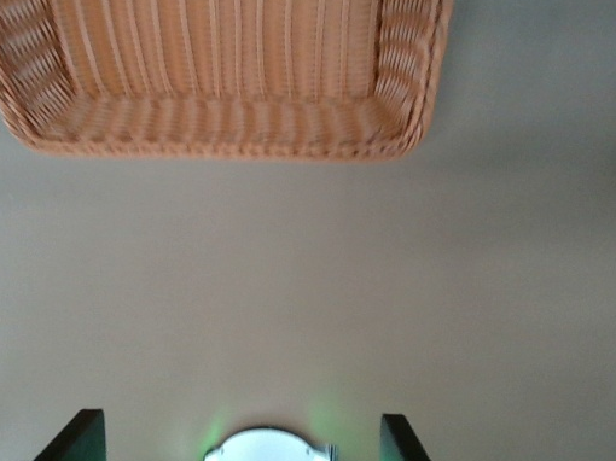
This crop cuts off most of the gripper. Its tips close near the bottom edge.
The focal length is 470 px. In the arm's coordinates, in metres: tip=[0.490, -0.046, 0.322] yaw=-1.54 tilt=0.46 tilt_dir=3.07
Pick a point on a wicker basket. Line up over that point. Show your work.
Wicker basket: pixel (247, 63)
Going straight down, the gripper lands at: (277, 147)
Gap right in the picture ≈ -0.025 m
Gap up in the picture ≈ 0.076 m
Picture right, in the arm's axes = (cos(yaw), sin(yaw)) = (cos(-1.54), sin(-1.54)) = (0.031, -1.000)
Picture up, in the arm's axes = (-sin(yaw), cos(yaw)) = (1.000, 0.031)
Move = gap right * picture right + gap up * picture up = -0.025 * (0.031, -1.000) + 0.076 * (1.000, 0.031) = (0.075, 0.027) m
Target = tip + move = (0.490, -0.046) + (0.075, 0.027) = (0.565, -0.019) m
Distance to move = sqrt(0.075^2 + 0.027^2) = 0.080 m
Lined up to begin with (within 0.02 m)? 0.080 >= 0.02, so no
